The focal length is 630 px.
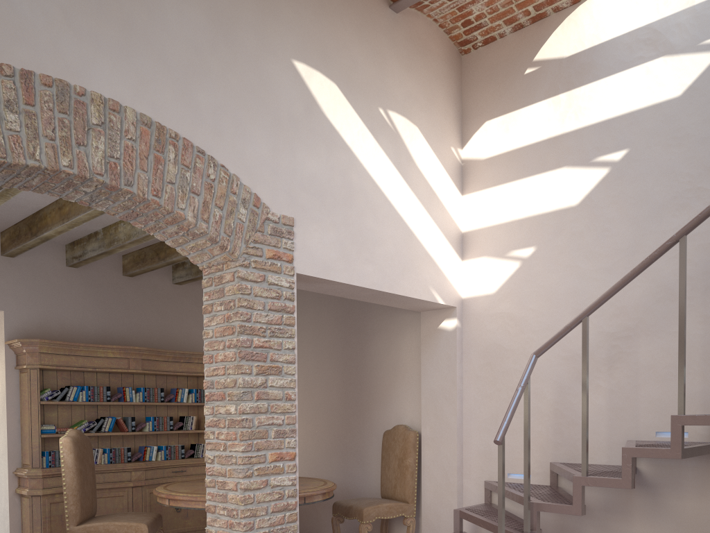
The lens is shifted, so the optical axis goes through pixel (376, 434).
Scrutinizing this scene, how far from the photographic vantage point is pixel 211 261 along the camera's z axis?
12.5 ft

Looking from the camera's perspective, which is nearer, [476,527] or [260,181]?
[260,181]

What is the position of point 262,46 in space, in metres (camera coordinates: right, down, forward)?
(-0.69, -2.34, 3.79)

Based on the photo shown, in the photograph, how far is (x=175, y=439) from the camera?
657cm

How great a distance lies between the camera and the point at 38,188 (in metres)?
3.16

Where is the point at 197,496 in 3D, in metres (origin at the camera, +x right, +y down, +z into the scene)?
(-1.32, 0.46, 4.65)

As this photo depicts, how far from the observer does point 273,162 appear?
152 inches

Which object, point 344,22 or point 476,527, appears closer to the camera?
point 344,22

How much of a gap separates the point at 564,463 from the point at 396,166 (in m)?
2.58

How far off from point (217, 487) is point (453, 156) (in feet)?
11.2

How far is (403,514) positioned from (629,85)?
3.70 m

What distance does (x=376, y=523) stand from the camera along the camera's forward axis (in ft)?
20.2

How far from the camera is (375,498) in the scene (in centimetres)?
579

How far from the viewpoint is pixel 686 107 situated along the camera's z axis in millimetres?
4186

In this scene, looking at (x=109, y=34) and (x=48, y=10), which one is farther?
(x=109, y=34)

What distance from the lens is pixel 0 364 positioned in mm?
5482

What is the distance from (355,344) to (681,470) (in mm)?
3251

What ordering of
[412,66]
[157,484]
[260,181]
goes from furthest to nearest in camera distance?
[157,484], [412,66], [260,181]

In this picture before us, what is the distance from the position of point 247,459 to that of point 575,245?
2925mm

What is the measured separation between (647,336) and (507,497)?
1494 millimetres

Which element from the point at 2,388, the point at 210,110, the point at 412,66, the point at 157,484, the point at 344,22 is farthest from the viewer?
the point at 157,484

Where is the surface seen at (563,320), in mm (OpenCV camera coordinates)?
(1430, -873, 4806)

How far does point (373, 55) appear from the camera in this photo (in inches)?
178
